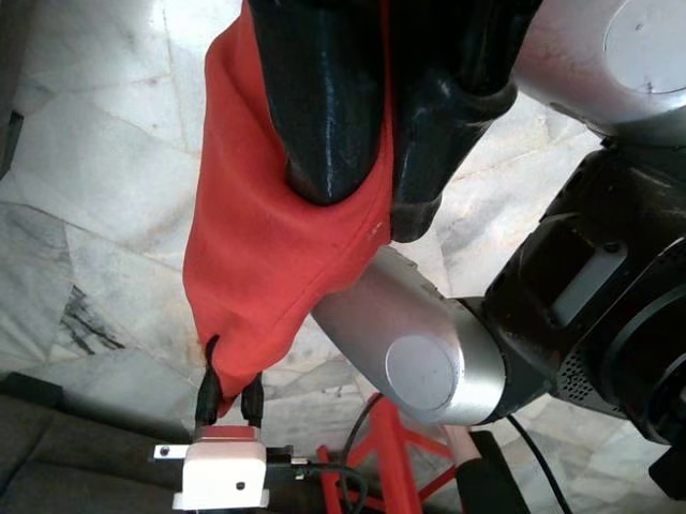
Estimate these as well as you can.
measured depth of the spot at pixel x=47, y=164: 847 millimeters.
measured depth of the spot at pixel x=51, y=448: 955 millimeters.
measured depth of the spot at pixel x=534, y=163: 919 millimeters.
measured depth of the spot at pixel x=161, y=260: 951 millimeters.
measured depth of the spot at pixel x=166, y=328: 1039 millimeters.
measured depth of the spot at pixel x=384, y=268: 331 millimeters.
